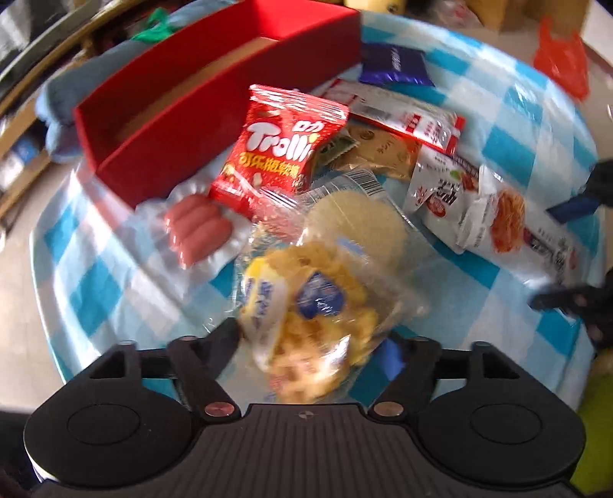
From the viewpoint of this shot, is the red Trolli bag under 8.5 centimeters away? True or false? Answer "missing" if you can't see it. False
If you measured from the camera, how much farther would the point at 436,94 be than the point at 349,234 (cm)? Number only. 9.8
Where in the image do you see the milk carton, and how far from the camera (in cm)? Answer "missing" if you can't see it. missing
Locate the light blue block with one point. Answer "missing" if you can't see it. missing
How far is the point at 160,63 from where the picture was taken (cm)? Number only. 26.1
